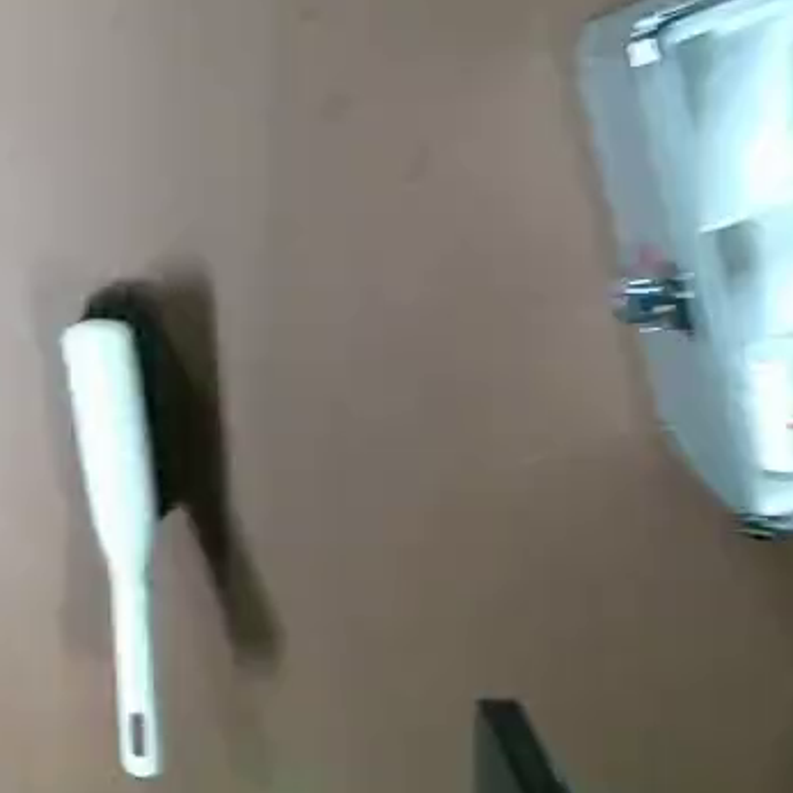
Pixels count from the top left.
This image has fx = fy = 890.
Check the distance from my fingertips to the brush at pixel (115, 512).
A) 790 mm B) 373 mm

B) 373 mm

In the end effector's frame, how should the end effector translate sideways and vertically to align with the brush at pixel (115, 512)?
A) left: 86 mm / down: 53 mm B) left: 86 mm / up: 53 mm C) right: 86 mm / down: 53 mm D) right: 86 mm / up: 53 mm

A) left: 86 mm / down: 53 mm

